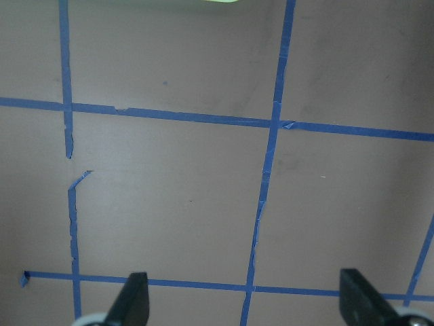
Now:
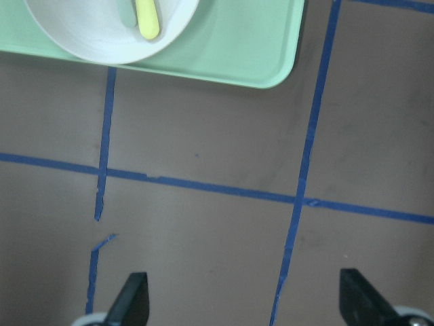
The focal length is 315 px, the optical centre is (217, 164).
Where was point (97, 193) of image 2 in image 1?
[65, 130]
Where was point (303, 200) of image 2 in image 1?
[279, 123]
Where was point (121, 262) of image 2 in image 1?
[99, 199]
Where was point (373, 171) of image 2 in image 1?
[349, 88]
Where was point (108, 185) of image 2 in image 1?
[76, 120]
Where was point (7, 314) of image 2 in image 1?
out of view
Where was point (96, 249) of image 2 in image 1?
[72, 187]
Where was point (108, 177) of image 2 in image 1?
[74, 112]
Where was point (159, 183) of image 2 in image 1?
[128, 115]
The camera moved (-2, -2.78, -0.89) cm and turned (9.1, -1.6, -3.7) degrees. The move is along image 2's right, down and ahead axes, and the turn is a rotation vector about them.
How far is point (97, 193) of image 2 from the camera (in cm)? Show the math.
Match in image 1: (65, 130)
Lens distortion: small
With the camera's turn undone = (65, 130) rotated by (-9.1, 1.6, 3.7) degrees = (78, 171)
Disparity in y = 171 - 193 = -22 px
Pixels from centre = 171 - 164 = 7 px
Depth = (focal length * move down - pixels from centre * move ahead) / disparity = (315 * (-2.78) - 7 * (-0.89)) / (-22) = (-875.7 - (-6.23)) / (-22) = -869.47 / (-22) = 39.5 cm
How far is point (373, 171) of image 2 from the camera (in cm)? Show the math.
Match in image 1: (349, 88)
Lens distortion: small
With the camera's turn undone = (349, 88) rotated by (-9.1, 1.6, 3.7) degrees = (359, 148)
Disparity in y = 148 - 171 = -23 px
Pixels from centre = 148 - 164 = -16 px
Depth = (focal length * move down - pixels from centre * move ahead) / disparity = (315 * (-2.78) - (-16) * (-0.89)) / (-23) = (-875.7 - 14.24) / (-23) = -889.94 / (-23) = 38.7 cm
